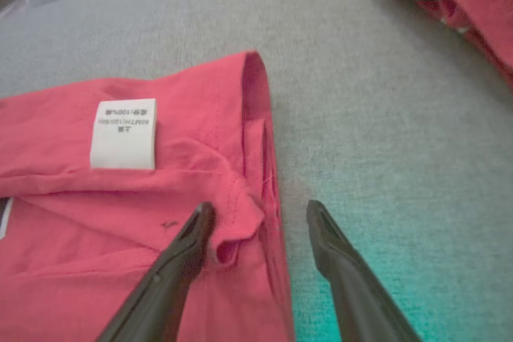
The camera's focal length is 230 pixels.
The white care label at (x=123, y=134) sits 10.0cm from the camera.
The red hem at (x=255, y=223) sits 8.8cm from the camera.
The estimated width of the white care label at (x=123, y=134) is 2.9cm.
